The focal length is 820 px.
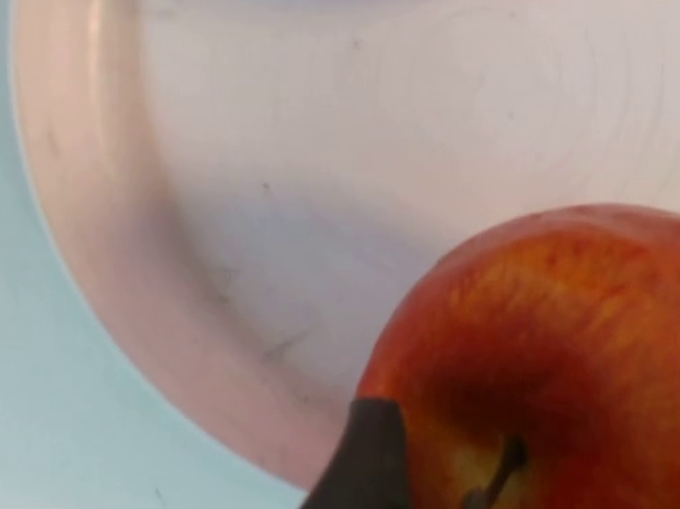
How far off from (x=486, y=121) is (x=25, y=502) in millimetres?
141

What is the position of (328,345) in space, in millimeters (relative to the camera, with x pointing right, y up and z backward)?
(-3, -21, -186)

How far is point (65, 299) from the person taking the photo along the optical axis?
0.622 feet

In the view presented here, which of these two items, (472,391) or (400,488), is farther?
(472,391)

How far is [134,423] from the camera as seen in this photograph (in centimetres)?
19.2

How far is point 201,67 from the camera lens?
0.600ft

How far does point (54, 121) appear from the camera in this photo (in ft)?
0.58

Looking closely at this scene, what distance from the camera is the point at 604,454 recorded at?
0.09 metres

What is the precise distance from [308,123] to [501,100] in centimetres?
4.3

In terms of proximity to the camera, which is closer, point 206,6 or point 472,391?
point 472,391

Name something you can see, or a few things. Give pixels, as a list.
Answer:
- red apple [596, 401]

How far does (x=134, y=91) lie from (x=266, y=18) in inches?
1.30

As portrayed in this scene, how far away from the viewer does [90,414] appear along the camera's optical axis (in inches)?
7.58

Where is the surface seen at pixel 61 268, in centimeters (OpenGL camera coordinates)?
(-6.2, -0.3, -18.3)

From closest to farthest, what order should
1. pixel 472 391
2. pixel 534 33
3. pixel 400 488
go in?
1. pixel 400 488
2. pixel 472 391
3. pixel 534 33

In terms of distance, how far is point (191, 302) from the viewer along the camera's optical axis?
0.608ft

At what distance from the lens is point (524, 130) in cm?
18.1

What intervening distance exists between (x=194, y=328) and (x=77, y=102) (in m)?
0.06
